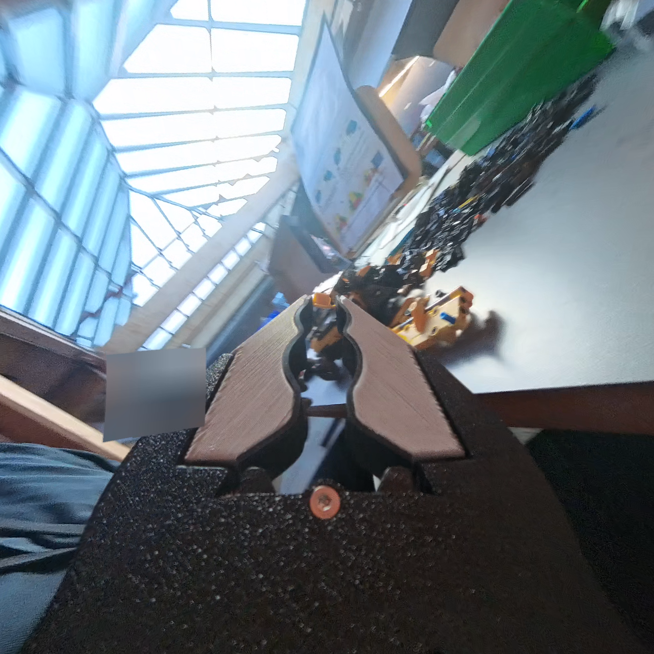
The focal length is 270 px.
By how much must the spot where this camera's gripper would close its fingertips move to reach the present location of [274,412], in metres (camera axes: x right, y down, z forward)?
(-0.014, 0.037, -0.079)

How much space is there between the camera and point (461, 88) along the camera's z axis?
36.8cm

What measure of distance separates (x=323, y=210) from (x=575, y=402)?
0.772m

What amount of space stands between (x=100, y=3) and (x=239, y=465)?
19.359 feet

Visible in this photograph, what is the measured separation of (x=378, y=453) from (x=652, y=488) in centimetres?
15.4

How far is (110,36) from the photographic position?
3.717 metres

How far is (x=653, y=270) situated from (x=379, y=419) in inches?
4.69

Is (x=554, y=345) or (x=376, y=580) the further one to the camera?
(x=554, y=345)

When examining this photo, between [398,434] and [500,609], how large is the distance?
3.3 centimetres

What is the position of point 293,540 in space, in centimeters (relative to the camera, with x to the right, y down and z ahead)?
(-0.6, 3.6, 4.6)

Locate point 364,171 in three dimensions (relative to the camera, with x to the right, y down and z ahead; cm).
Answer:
(8.5, -34.8, 61.2)

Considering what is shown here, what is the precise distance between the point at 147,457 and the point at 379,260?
69.1 cm

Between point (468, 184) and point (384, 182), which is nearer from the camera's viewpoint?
point (468, 184)

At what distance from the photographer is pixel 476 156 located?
1.574ft

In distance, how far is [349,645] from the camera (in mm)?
37

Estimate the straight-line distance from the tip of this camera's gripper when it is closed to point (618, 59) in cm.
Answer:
33.6

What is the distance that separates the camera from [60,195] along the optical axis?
181.48 inches

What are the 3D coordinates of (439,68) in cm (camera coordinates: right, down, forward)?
(200.9, -460.4, 489.6)

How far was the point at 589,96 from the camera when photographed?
0.774 ft

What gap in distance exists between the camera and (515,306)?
0.503 ft

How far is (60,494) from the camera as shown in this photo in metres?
0.275

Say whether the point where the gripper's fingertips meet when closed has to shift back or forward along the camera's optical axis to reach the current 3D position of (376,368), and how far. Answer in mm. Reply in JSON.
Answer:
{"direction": "back", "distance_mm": 64}

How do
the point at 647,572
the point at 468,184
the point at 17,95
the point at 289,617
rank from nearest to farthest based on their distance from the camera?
1. the point at 289,617
2. the point at 647,572
3. the point at 468,184
4. the point at 17,95

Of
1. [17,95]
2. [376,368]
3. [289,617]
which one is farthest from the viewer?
[17,95]

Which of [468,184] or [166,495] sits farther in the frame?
[468,184]

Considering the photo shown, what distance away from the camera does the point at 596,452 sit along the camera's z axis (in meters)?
0.143

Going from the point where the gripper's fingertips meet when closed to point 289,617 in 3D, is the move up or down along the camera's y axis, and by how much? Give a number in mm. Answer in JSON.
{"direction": "down", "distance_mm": 55}
